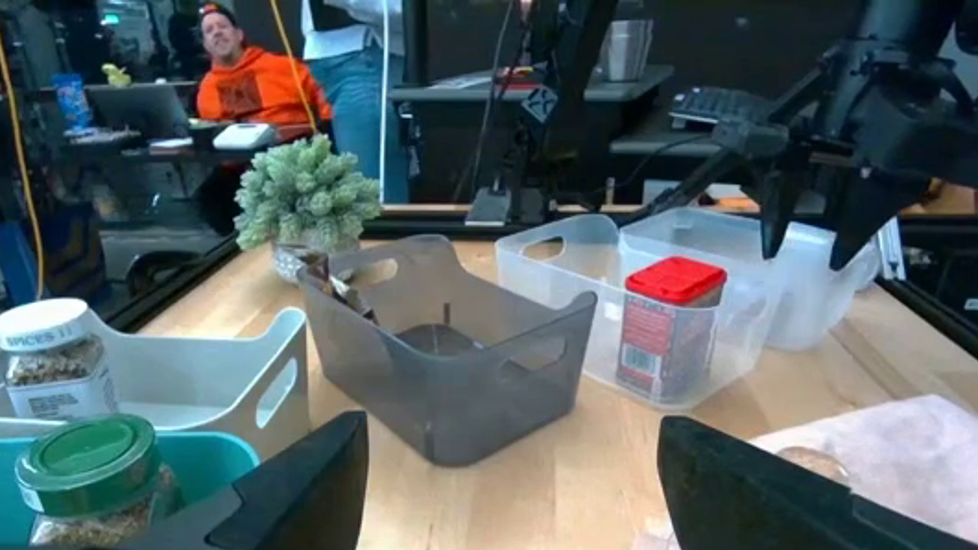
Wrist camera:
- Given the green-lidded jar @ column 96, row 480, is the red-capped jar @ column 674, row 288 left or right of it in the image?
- Right.
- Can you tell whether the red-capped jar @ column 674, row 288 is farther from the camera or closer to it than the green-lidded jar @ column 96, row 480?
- Farther.
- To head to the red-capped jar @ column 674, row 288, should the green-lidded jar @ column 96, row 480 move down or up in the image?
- Up.
